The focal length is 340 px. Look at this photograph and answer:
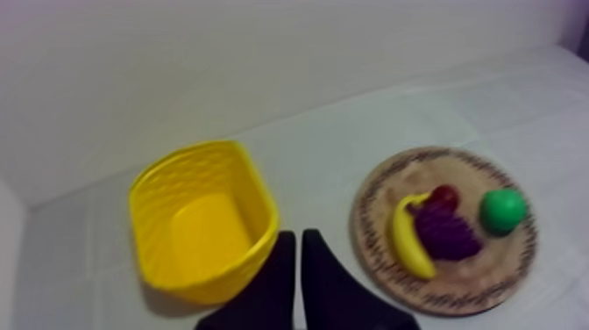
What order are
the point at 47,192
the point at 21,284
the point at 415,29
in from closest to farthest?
the point at 21,284, the point at 47,192, the point at 415,29

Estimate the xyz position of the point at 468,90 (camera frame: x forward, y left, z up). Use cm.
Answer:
(76.5, -44.3, 19.6)

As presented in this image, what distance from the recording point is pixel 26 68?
1.409 feet

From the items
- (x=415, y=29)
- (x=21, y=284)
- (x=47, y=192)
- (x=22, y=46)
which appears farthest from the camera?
(x=415, y=29)

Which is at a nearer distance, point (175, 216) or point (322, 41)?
point (175, 216)

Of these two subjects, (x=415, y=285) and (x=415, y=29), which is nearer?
(x=415, y=285)

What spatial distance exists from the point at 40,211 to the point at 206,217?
410 millimetres

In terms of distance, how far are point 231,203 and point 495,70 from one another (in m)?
0.81

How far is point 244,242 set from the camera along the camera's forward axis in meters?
0.52

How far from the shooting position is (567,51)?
0.94 meters

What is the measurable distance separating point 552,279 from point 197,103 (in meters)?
0.71

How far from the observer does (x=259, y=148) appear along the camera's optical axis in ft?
2.20

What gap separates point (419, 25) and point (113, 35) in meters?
0.63

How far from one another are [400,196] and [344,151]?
0.15 m

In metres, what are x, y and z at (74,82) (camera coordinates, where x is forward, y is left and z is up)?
(0.489, 0.384, 0.149)

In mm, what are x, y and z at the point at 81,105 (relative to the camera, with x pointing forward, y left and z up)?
(522, 388, 113)

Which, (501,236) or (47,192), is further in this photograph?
(47,192)

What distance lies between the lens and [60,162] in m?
0.57

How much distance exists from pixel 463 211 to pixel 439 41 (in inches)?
17.54

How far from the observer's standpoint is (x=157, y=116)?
0.60 metres

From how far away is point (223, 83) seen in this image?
617 millimetres

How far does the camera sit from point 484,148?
2.054 ft

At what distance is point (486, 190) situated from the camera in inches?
21.51
